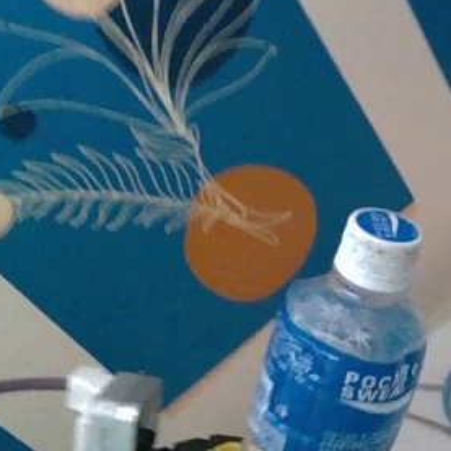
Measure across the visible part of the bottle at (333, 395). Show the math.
Physical size ≈ 6.2 cm
Endpoints: (262, 372), (402, 419)
Apparent size = √((402 − 262)² + (419 − 372)²) = 148 px
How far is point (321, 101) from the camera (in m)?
0.710
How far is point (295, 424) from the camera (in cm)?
26.2
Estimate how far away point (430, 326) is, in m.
0.872
